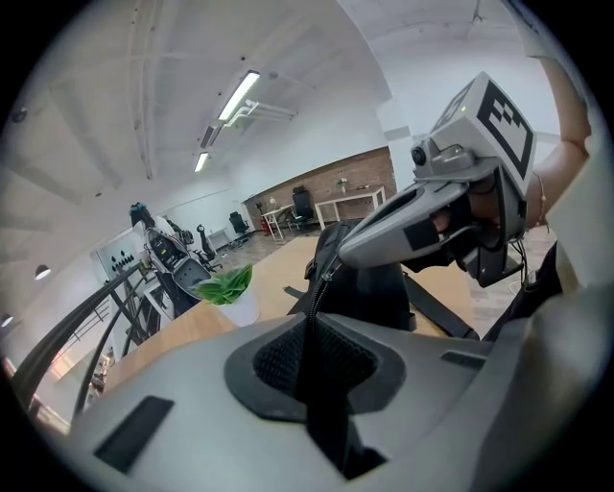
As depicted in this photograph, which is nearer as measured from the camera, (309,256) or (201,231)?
(309,256)

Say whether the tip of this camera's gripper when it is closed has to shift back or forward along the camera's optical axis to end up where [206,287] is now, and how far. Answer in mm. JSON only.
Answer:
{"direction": "forward", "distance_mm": 167}

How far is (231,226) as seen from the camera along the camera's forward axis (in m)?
5.33

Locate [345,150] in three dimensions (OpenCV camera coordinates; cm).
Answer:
(75.8, -185.1, 251.5)

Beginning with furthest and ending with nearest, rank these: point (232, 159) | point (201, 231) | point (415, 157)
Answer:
point (232, 159)
point (201, 231)
point (415, 157)

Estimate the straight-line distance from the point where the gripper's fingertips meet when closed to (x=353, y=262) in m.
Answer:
0.05

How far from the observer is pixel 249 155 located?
12.976ft

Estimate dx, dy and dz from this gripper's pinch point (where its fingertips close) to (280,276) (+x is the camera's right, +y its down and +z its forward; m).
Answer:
(-0.108, 0.066, 0.417)

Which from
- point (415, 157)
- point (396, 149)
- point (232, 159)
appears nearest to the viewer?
point (415, 157)

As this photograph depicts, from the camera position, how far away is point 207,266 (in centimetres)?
306.5

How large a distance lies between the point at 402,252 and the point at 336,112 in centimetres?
331.7

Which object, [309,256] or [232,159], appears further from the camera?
[232,159]

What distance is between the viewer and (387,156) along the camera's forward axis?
2.17 m

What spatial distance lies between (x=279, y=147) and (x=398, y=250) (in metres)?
4.12

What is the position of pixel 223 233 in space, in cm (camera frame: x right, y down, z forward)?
(-323.6, -39.1, 509.3)

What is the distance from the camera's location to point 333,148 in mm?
2625

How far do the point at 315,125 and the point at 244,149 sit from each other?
104.97 inches

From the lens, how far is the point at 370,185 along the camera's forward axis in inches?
103.75

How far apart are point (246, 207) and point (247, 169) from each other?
1599 millimetres

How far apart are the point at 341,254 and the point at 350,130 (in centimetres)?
311.5

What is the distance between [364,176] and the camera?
261.3cm

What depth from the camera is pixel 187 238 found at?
128.70 inches

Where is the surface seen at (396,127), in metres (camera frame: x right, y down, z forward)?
(1.384, -1.813, 1.665)

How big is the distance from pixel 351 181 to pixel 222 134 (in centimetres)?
352.5

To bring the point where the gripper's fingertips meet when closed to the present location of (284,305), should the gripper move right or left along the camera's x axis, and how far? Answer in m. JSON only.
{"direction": "left", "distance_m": 0.071}

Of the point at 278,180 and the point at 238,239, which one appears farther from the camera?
the point at 238,239

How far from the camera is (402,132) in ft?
5.52
